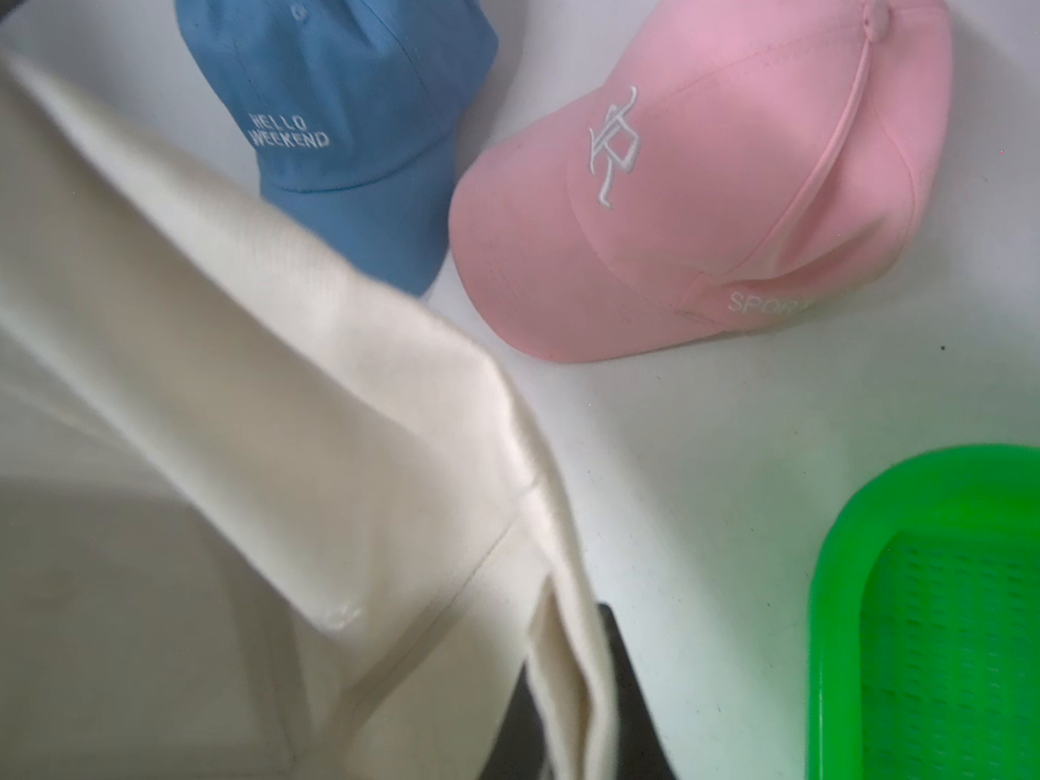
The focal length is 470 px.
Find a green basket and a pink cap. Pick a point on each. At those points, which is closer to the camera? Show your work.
Green basket: pixel (1018, 609), depth ≈ 23.4 cm
Pink cap: pixel (717, 192), depth ≈ 20.9 cm
Comparison: 20.9 < 23.4
Closer to the camera: pink cap
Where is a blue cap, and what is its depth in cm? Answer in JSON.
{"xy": [342, 44], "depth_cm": 24.6}
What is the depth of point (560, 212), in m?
0.266
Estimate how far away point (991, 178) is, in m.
0.270
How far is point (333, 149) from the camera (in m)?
0.272
